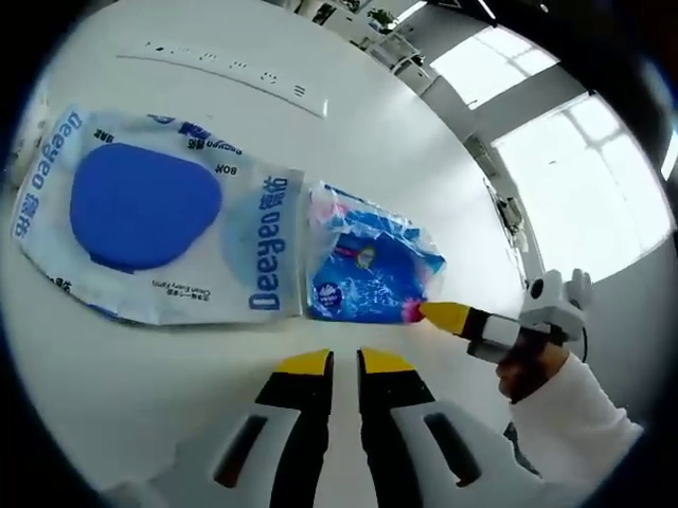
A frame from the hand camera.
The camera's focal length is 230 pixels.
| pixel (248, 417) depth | 5.2 cm. |
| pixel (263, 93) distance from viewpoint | 17.8 cm. |
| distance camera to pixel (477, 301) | 34.5 cm. |
